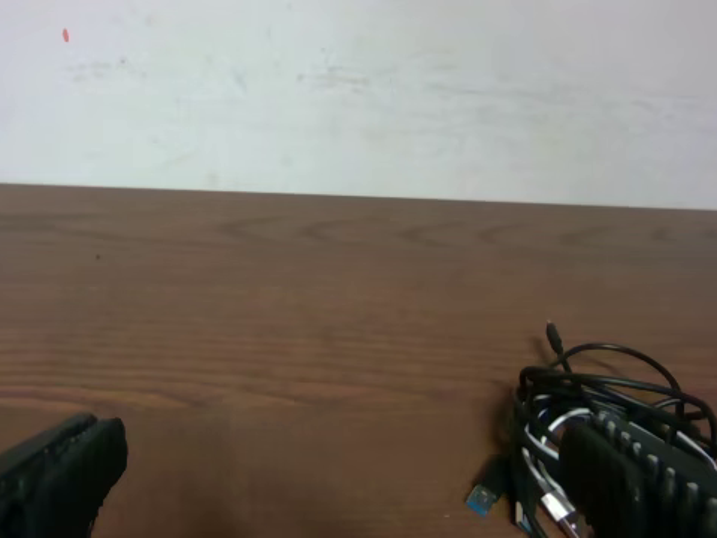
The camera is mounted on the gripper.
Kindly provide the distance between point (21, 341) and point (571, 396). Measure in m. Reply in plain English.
The real-world distance between point (21, 341) and point (571, 396) is approximately 0.373 meters.
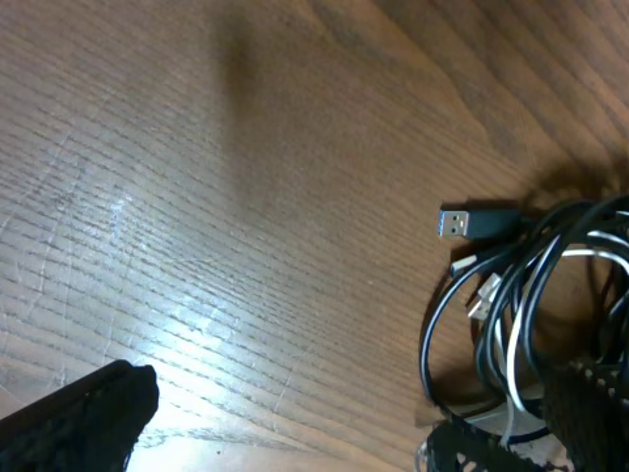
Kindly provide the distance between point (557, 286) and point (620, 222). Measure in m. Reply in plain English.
The real-world distance between point (557, 286) and point (620, 222) is approximately 0.049 meters.
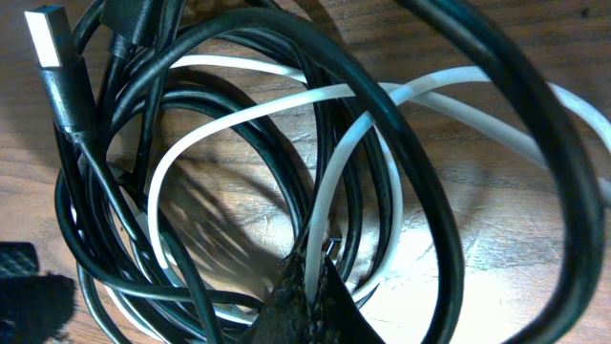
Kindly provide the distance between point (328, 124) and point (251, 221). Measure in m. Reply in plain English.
The real-world distance between point (328, 124) and point (251, 221) is approximately 0.053 meters.
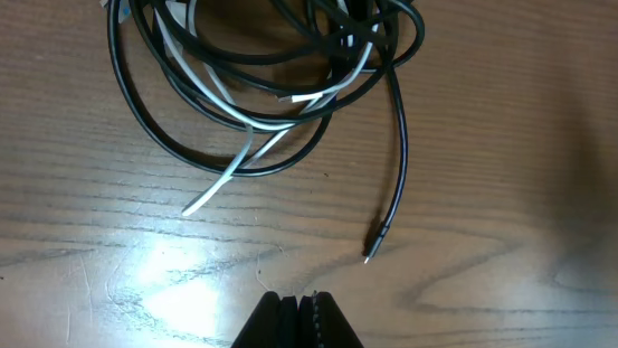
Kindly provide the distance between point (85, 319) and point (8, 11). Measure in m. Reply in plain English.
The real-world distance between point (85, 319) and point (8, 11) is approximately 0.162 meters.
